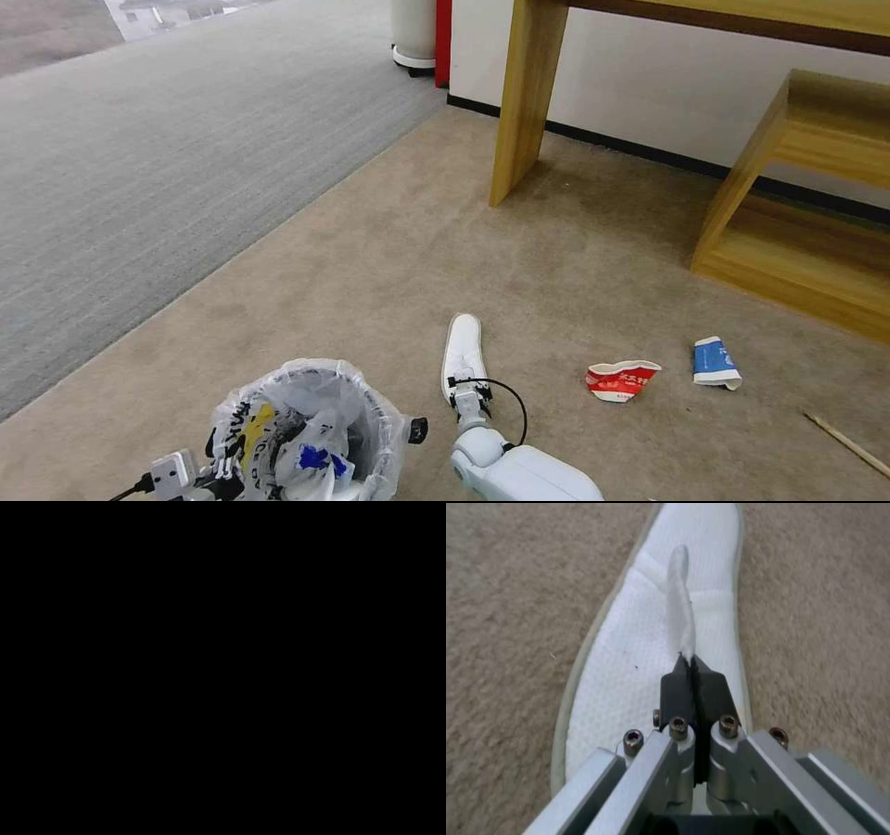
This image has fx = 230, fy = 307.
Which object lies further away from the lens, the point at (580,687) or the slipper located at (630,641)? slipper located at (630,641)
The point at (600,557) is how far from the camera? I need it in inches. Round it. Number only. 7
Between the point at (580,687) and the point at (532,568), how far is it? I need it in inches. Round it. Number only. 3
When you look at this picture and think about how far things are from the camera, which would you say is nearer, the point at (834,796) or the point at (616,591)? point at (834,796)
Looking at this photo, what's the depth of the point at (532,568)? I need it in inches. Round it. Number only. 7
